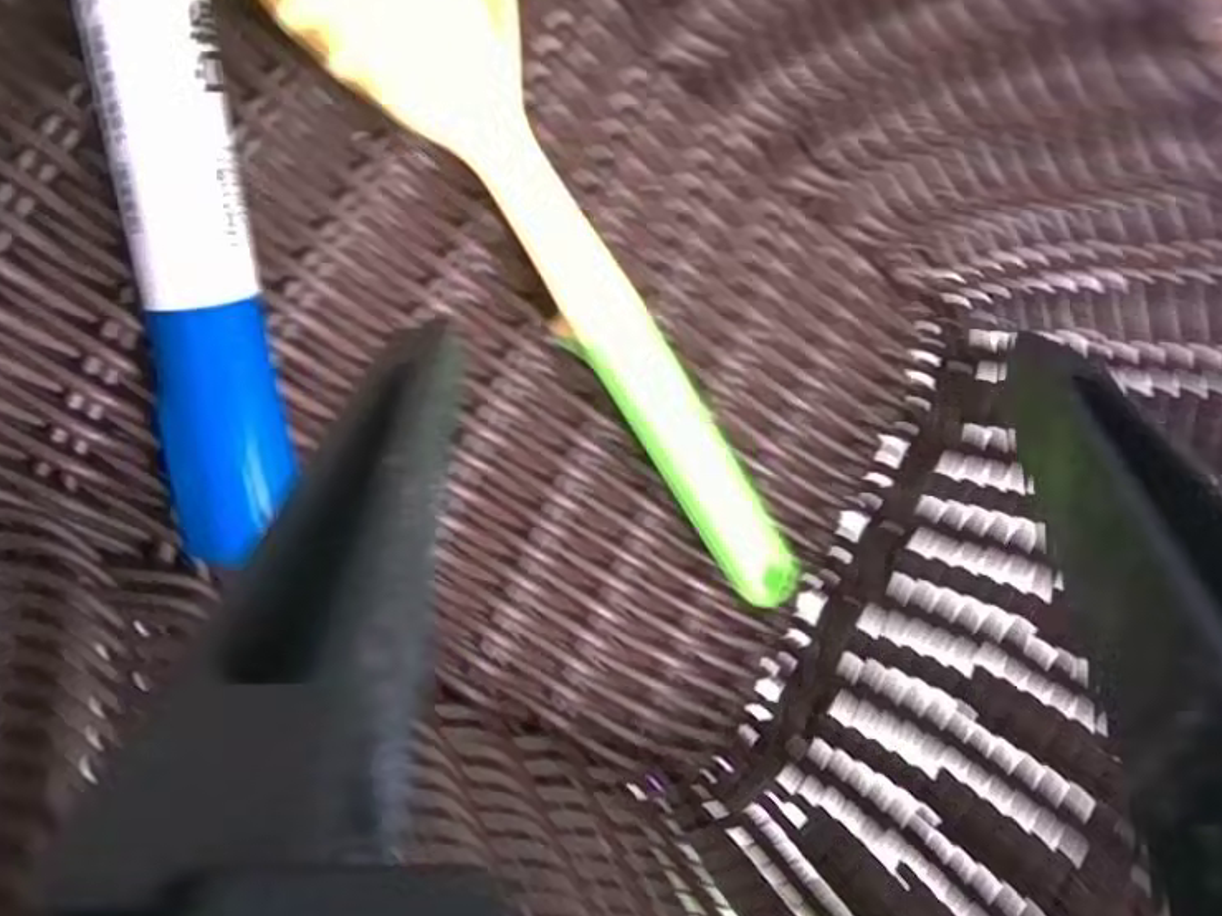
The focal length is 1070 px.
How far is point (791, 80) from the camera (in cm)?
20.8
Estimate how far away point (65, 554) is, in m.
0.156
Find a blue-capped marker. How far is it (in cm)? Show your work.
Pixel: (159, 151)
Opposite edges: (113, 180), (235, 156)
Span in the image = sqrt((235 - 113)^2 + (180 - 156)^2) = 124 px
Actual span ≈ 1.7 cm
Distance from the camera = focal length * actual span / span in the image = 1070 * 1.7 / 124 = 14.7 cm
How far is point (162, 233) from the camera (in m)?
0.152
